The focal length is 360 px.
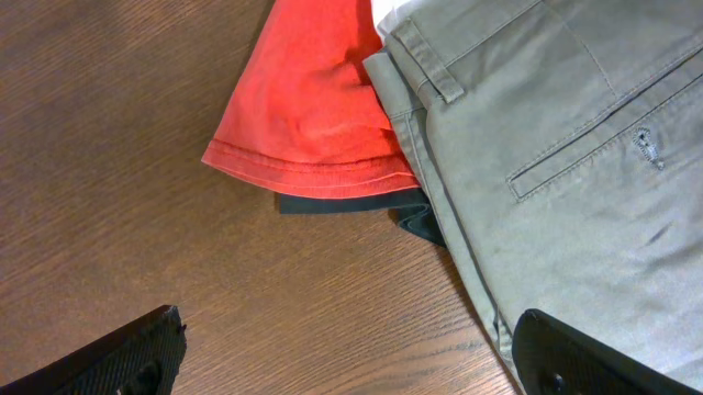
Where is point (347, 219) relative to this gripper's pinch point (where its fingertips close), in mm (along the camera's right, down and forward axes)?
(0, -20, 131)

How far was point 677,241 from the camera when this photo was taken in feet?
0.629

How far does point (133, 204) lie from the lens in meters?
0.229

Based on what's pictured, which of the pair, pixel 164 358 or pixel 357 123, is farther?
pixel 357 123

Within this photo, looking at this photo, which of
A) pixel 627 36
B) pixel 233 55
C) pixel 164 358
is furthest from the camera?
pixel 233 55

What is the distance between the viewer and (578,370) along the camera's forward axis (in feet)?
0.230

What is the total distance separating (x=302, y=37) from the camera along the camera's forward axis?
0.709 ft

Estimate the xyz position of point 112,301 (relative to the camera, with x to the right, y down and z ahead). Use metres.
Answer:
(-0.153, 0.068, 0.228)

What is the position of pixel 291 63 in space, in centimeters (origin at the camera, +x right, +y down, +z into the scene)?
(-3.4, -8.1, 21.6)

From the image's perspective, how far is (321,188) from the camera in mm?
217

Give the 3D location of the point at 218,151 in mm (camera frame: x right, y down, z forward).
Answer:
(-82, -28, 224)

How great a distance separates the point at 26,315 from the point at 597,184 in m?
0.354

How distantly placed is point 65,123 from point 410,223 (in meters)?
0.233

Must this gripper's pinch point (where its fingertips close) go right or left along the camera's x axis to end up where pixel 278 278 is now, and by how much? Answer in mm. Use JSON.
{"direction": "left", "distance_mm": 44}

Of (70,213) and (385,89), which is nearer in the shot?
(385,89)

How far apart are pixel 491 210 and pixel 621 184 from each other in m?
0.068

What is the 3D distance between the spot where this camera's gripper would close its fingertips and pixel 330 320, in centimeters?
13.7

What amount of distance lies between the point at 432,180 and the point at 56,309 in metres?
0.252

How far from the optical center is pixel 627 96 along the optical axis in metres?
0.182

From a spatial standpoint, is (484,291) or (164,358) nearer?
(164,358)

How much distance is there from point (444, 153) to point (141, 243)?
7.73 inches

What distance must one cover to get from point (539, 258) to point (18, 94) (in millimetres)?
342

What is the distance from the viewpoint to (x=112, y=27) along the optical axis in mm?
233

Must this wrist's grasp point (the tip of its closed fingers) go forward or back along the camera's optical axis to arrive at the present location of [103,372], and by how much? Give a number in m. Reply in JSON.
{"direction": "back", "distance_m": 0.030}

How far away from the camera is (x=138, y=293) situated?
22.8 centimetres

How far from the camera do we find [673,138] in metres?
0.182

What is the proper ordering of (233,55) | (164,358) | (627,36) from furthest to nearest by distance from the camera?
(233,55) → (627,36) → (164,358)
